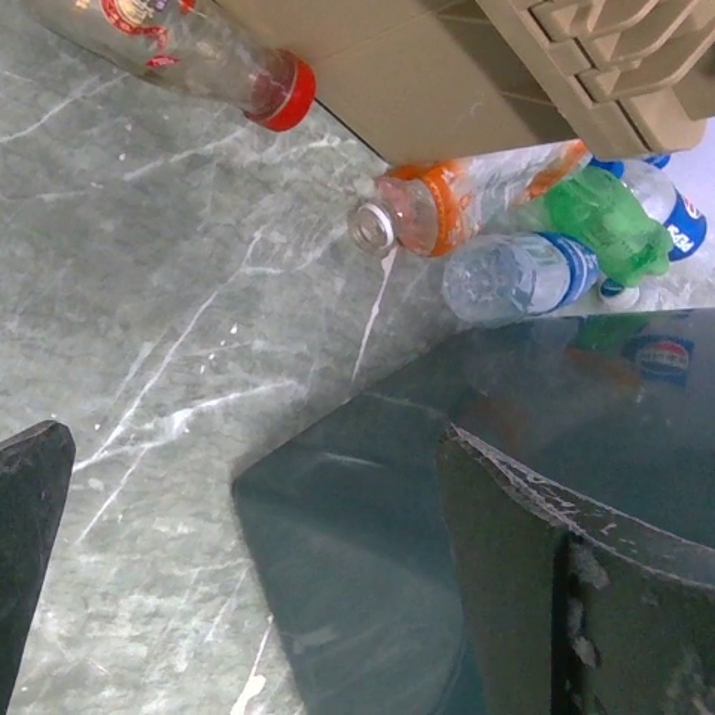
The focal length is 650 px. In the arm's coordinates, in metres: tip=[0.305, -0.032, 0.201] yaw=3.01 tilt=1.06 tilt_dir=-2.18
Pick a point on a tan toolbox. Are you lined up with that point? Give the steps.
Tan toolbox: pixel (465, 78)
Where the gripper would land if lowered vertically: (4, 395)
Error right in the picture ≈ 0.185 m
Error up in the picture ≈ 0.160 m
Picture right, in the arm's axes = (cos(yaw), sin(yaw)) = (cos(3.01), sin(3.01)) = (-0.991, 0.131)
Picture up, in the arm's axes = (-sin(yaw), cos(yaw)) = (-0.131, -0.991)
Move = error right · picture right + error up · picture up = 0.185 · (-0.991, 0.131) + 0.160 · (-0.131, -0.991) = (-0.204, -0.134) m
Goal = tip + move = (0.305, -0.032) + (-0.204, -0.134) = (0.101, -0.166) m
Length of the move = √((-0.204)² + (-0.134)²) = 0.244 m
Lined up (within 0.02 m)? 0.244 ≥ 0.02, so no
